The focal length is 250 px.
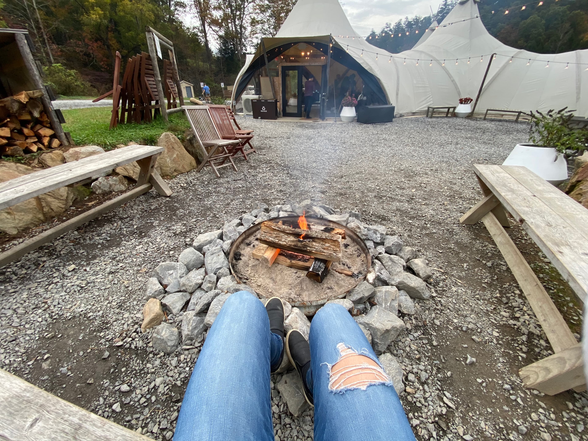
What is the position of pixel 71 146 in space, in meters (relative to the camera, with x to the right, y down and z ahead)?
(-3.30, -1.10, 3.66)

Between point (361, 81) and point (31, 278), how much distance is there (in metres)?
13.1

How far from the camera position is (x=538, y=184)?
236 centimetres

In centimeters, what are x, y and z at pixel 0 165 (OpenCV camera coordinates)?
(-341, -64, 287)

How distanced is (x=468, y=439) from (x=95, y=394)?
80.5 inches

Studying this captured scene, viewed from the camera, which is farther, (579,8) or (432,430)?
(579,8)

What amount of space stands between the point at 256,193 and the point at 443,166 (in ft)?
13.1

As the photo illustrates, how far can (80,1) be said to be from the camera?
22.4 meters

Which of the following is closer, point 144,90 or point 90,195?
point 90,195

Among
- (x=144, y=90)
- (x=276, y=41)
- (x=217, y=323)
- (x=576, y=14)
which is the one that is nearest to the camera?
(x=217, y=323)

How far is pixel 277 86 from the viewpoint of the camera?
481 inches

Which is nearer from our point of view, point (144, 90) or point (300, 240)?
point (300, 240)

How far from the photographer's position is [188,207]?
11.4 feet

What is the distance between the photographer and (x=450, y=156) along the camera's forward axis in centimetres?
586

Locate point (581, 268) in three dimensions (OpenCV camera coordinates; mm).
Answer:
(1485, 246, 1277)

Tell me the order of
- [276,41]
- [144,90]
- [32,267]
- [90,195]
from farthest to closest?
[276,41], [144,90], [90,195], [32,267]

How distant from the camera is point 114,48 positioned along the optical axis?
2364cm

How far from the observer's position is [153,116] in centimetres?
569

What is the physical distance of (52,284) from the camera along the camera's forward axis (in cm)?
212

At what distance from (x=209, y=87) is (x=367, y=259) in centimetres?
2849

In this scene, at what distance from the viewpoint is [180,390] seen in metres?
1.46

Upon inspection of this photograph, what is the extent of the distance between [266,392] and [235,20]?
34.5 meters

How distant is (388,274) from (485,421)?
3.37 ft
